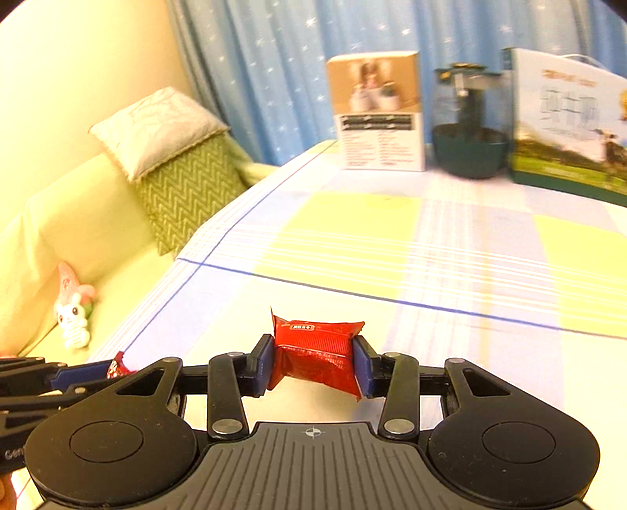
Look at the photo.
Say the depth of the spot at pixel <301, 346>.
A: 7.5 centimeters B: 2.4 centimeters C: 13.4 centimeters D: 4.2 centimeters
C: 13.4 centimeters
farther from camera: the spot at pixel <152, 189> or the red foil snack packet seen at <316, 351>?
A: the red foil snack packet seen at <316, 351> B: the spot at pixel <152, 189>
B: the spot at pixel <152, 189>
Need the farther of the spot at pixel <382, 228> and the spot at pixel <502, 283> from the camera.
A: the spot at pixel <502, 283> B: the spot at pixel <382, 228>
B: the spot at pixel <382, 228>
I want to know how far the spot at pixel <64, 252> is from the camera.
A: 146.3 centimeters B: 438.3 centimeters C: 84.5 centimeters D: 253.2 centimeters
C: 84.5 centimeters
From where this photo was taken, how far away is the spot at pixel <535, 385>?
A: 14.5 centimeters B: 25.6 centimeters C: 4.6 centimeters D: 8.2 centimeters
A: 14.5 centimeters
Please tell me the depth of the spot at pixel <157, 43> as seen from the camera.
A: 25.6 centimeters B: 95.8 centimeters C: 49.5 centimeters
B: 95.8 centimeters
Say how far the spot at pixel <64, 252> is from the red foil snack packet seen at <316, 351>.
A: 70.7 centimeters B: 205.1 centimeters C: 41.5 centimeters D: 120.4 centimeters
D: 120.4 centimeters
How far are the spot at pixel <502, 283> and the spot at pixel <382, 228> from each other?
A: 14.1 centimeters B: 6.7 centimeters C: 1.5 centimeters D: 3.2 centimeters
A: 14.1 centimeters
